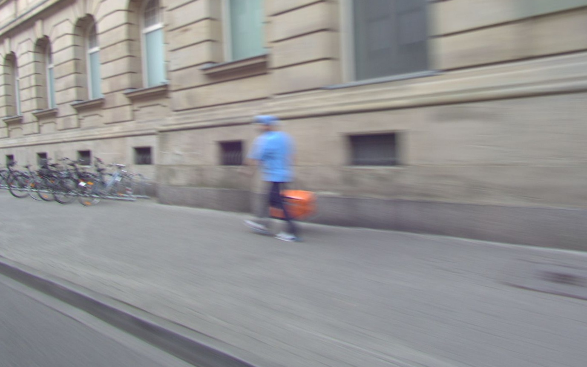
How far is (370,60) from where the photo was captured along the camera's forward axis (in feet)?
22.8

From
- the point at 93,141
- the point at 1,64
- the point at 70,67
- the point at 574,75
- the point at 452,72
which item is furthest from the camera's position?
the point at 1,64

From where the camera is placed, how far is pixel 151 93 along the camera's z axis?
11.1 meters

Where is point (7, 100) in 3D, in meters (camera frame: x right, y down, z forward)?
(-12.83, -3.58, 17.87)

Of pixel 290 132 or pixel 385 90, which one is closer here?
pixel 290 132

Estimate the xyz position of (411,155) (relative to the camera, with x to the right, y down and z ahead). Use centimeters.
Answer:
(160, -38, 594)

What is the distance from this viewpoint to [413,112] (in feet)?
19.3

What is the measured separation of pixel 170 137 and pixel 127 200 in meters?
2.38

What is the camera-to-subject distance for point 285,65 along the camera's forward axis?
292 inches

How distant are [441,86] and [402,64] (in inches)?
43.5

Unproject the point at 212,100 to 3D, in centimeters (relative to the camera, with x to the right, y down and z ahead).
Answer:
(-173, -171, 887)

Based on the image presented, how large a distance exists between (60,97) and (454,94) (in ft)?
45.6

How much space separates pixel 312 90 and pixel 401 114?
175 cm

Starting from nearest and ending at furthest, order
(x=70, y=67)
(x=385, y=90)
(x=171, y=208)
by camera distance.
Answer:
(x=385, y=90)
(x=171, y=208)
(x=70, y=67)

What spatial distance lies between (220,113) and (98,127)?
639cm

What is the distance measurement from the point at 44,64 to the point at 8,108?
375 centimetres

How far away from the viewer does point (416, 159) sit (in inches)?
233

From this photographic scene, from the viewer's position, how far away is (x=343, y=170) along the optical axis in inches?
257

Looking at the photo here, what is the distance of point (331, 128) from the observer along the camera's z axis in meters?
6.62

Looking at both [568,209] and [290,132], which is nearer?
[568,209]

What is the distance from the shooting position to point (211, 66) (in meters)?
8.65

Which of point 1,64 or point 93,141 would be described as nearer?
point 93,141

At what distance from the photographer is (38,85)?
1588cm
